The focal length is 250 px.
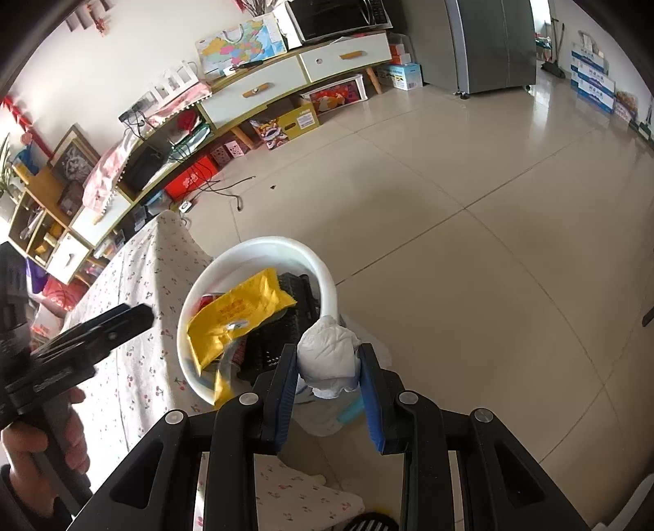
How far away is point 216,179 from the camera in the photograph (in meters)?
1.050

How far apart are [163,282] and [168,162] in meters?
0.972

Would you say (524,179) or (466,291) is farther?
(524,179)

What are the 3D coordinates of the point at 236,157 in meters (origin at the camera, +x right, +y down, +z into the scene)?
(-0.470, -0.663, 1.103)

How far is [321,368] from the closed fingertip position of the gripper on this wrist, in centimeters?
2.2

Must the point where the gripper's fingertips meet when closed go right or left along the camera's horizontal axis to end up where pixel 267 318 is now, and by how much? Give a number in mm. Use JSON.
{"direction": "left", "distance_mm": 61}

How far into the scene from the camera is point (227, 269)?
0.964 feet

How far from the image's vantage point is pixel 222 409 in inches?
2.74

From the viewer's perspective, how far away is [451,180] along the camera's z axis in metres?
0.641

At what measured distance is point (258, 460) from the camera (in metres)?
0.281

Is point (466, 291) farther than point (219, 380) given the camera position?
Yes

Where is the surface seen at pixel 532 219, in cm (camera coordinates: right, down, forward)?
(55.8, -18.7, 50.4)

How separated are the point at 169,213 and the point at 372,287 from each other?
484mm

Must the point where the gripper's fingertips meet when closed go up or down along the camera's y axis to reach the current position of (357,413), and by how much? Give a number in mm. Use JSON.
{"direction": "down", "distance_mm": 148}

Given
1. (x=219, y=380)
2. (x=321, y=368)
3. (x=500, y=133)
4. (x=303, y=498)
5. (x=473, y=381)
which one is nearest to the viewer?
(x=321, y=368)

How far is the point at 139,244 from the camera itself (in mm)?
381

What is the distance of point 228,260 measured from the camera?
289mm

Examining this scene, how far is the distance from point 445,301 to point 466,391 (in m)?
0.194

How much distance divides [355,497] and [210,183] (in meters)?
1.287

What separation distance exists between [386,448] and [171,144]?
4.382 feet

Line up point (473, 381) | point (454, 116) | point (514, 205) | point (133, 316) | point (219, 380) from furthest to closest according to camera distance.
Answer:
1. point (454, 116)
2. point (514, 205)
3. point (473, 381)
4. point (219, 380)
5. point (133, 316)

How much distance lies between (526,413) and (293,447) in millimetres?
473

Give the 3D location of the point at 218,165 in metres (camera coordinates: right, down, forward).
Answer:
(-0.559, -0.623, 1.090)

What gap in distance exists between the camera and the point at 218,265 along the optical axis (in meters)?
0.286

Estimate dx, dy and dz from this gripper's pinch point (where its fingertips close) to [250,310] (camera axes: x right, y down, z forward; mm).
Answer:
(-81, -13, 120)

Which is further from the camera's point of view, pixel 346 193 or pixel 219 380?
pixel 346 193

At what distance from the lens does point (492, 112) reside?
77.4 centimetres
